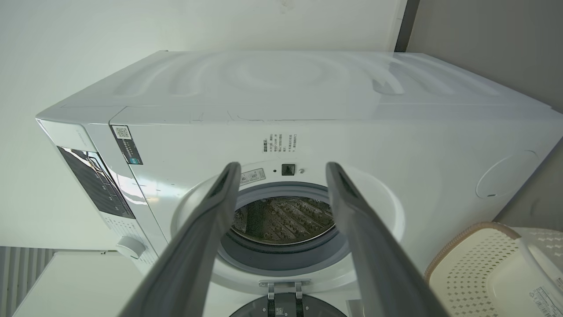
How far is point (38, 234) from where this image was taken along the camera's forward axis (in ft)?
3.952

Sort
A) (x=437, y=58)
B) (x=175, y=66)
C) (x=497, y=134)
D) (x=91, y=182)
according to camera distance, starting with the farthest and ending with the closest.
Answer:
(x=437, y=58) > (x=175, y=66) > (x=91, y=182) > (x=497, y=134)

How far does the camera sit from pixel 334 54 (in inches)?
26.45

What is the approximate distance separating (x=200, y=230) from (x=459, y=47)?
767mm

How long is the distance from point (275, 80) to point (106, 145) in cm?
29.9

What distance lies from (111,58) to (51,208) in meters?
0.934

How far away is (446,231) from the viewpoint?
17.89 inches

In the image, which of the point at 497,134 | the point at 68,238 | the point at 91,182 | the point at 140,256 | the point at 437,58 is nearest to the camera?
the point at 497,134

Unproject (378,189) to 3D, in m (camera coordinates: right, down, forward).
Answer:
(0.180, 0.062, 0.392)

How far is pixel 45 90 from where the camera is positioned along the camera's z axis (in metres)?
0.803

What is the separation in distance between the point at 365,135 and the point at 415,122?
7.1cm

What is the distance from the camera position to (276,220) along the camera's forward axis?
0.825 meters

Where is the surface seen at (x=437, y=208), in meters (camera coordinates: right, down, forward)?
(0.301, 0.099, 0.405)

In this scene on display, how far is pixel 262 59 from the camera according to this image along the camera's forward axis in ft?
1.916

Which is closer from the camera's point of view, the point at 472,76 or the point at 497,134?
the point at 497,134

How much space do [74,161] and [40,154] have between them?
3.113ft

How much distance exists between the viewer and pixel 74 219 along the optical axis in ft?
3.757

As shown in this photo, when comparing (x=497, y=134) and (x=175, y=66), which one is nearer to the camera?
(x=497, y=134)

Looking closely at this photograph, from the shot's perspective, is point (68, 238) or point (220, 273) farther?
point (68, 238)

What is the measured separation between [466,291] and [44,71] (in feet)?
4.868

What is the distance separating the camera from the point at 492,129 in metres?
0.310

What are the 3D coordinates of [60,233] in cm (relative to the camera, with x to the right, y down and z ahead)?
(-128.4, 45.4, 120.6)

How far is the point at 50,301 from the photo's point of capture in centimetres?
103.3
